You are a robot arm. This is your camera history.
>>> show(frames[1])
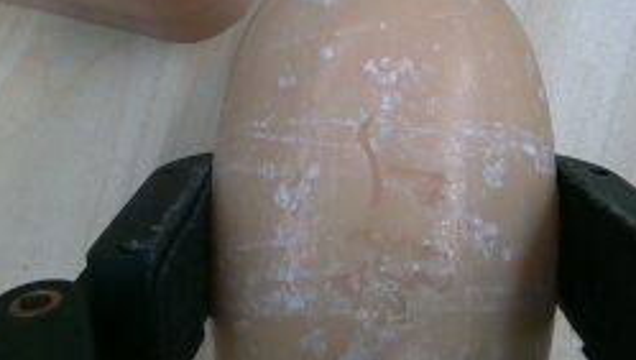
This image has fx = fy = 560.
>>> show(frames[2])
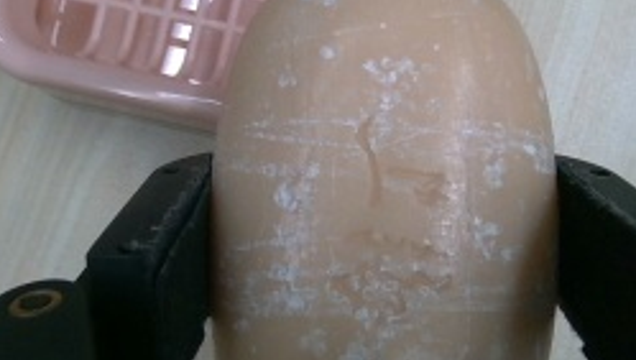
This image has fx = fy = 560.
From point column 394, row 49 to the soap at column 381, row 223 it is 2.4 centimeters.
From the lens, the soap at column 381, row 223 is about 7.3 centimeters away.
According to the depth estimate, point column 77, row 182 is 16.2 centimeters from the camera.
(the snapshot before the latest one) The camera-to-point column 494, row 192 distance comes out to 7.6 centimeters.
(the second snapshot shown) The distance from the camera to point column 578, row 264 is 8.3 centimeters.
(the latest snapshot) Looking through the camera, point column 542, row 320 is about 8.2 centimeters away.
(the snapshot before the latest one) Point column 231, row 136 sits 8.3 centimeters from the camera.
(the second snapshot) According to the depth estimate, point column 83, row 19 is 14.9 centimeters from the camera.
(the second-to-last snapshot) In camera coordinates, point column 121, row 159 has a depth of 14.6 centimeters.
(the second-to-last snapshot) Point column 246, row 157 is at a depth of 8.0 centimeters.
